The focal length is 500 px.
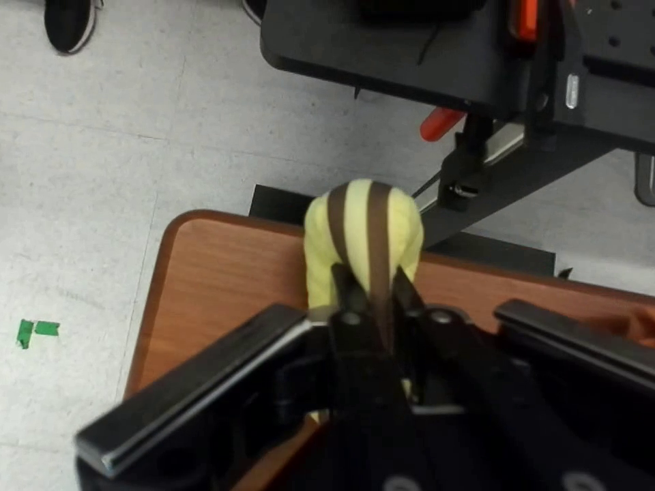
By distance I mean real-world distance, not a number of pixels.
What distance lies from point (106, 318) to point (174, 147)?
1.160ft

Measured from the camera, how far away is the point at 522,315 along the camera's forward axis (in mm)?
130

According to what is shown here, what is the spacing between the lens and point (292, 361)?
0.11 metres

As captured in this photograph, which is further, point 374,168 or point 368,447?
point 374,168

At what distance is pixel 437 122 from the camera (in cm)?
44.8

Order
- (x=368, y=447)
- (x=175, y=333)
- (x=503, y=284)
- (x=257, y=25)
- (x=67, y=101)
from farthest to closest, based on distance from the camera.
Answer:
(x=257, y=25) > (x=67, y=101) > (x=503, y=284) > (x=175, y=333) > (x=368, y=447)

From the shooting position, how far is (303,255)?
22.1 cm

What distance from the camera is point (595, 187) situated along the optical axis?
43.37 inches

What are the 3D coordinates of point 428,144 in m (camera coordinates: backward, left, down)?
(-1.052, -0.206, -0.209)

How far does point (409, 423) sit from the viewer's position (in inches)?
3.39

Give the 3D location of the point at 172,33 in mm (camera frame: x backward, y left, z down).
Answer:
(-1011, 321, -440)

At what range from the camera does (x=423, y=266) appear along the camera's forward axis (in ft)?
0.75

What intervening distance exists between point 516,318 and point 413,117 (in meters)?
0.98

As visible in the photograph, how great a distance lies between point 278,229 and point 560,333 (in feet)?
0.42

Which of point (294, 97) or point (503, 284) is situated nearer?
point (503, 284)

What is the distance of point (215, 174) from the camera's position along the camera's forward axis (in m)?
0.97

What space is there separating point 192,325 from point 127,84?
2.998 ft

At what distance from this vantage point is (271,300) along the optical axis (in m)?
0.21

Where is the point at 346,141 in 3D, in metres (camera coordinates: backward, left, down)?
(-1.026, -0.037, -0.212)

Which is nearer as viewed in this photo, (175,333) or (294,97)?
(175,333)

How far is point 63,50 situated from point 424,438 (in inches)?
43.49

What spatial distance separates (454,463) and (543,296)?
0.546 feet

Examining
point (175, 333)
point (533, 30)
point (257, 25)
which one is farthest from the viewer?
point (257, 25)
